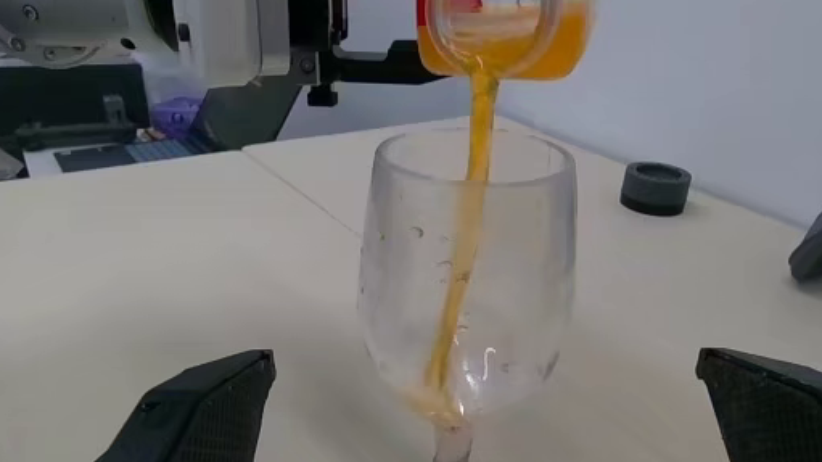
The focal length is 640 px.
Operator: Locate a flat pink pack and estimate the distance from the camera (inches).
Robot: I can't tell, because I don't see any flat pink pack.
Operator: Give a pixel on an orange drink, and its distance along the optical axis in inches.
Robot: (478, 136), 7.2 inches
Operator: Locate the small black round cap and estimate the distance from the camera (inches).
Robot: (658, 187), 25.1 inches
